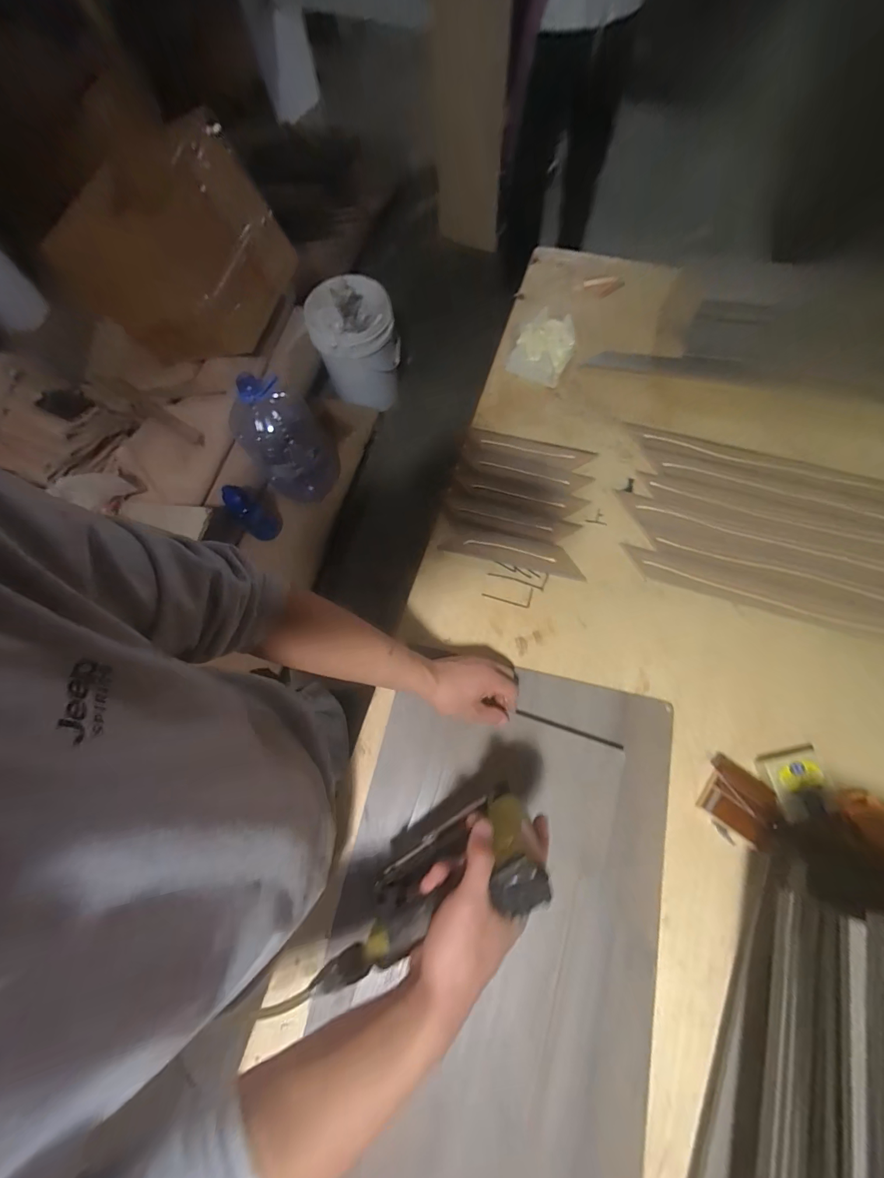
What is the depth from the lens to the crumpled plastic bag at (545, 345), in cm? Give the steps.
Edge pixels: (566, 314), (538, 385)
True size across the view ≈ 13.4 cm
Apparent size = sqrt((566 - 538)^2 + (385 - 314)^2) = 76 px
Focal length ≈ 410 px
Depth = focal length * true size / apparent size = 410 * 13.4 / 76 = 72.3 cm
